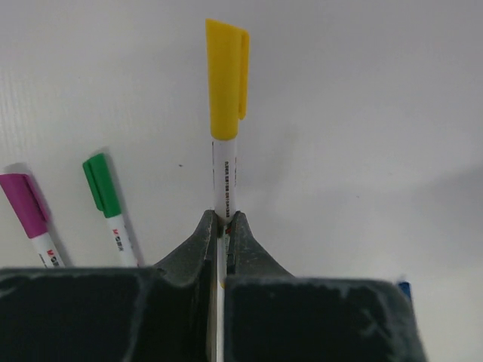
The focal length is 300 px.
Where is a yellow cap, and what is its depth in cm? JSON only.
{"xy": [227, 41], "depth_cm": 9.4}
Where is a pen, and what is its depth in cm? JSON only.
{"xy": [17, 185], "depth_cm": 17.5}
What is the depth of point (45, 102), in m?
0.184
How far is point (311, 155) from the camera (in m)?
0.235
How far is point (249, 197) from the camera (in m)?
0.223
